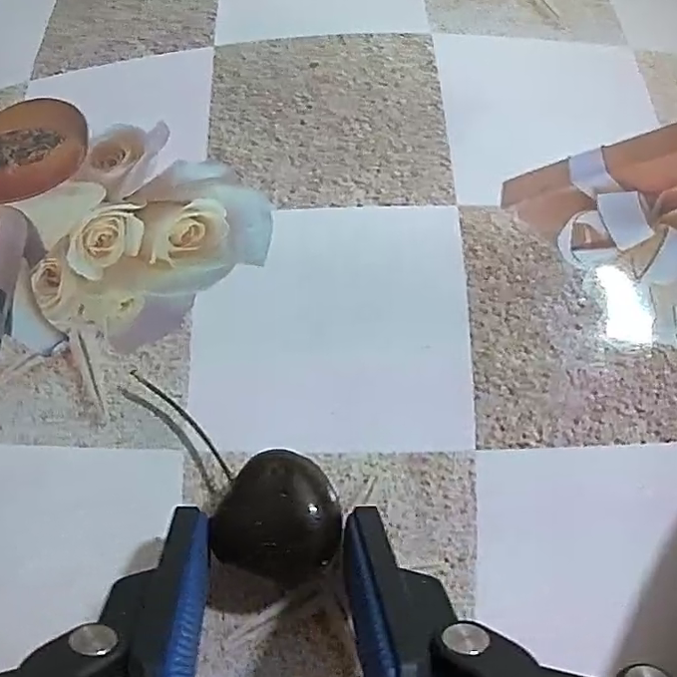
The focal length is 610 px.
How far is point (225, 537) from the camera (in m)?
0.121
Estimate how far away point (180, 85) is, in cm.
17.2
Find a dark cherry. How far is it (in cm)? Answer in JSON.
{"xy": [274, 521], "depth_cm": 11.8}
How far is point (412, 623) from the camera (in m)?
0.085
